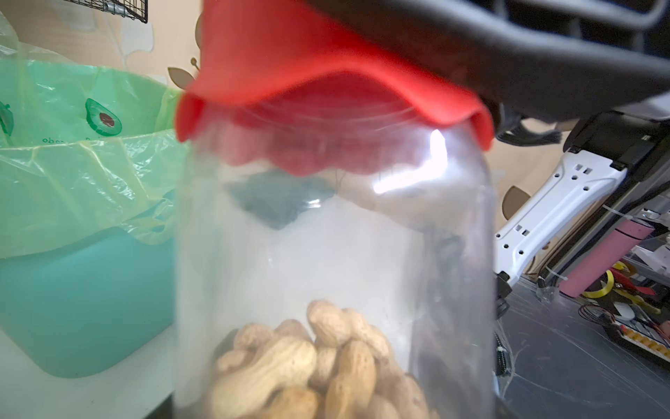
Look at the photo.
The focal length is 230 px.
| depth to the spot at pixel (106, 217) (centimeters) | 16.4 |
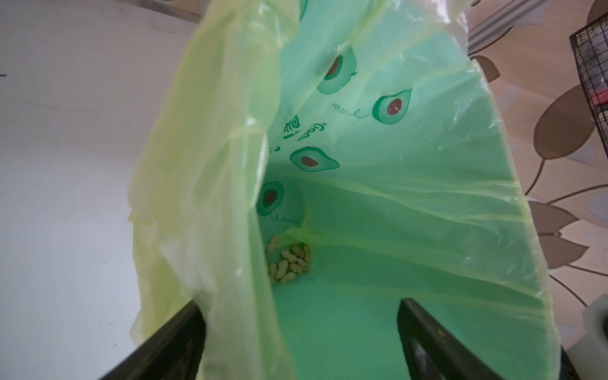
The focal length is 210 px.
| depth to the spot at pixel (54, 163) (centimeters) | 21.3 |
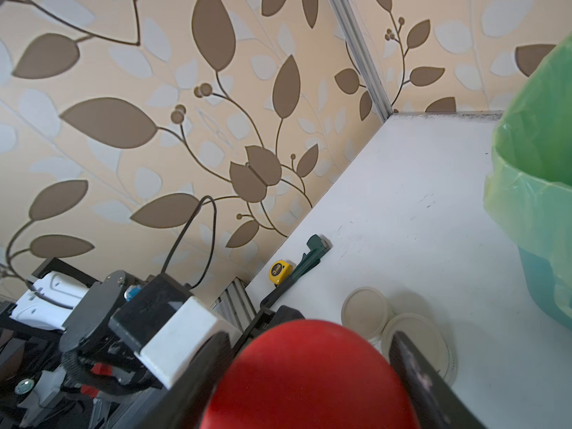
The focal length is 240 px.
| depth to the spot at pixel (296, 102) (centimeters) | 69.3 |
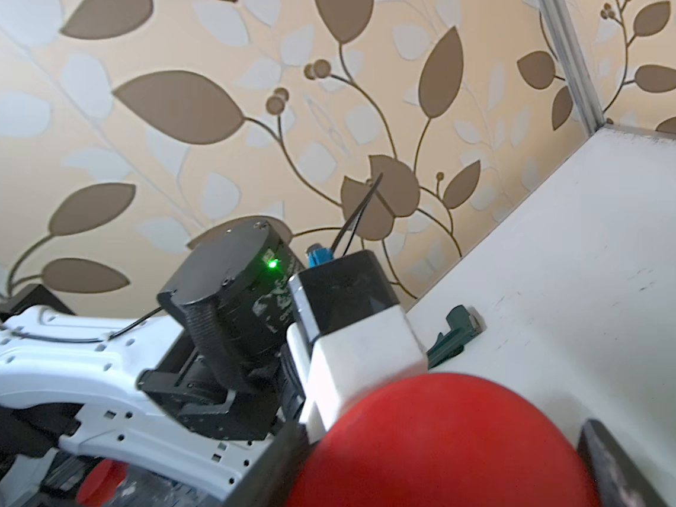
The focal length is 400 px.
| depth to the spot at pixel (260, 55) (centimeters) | 62.9 |
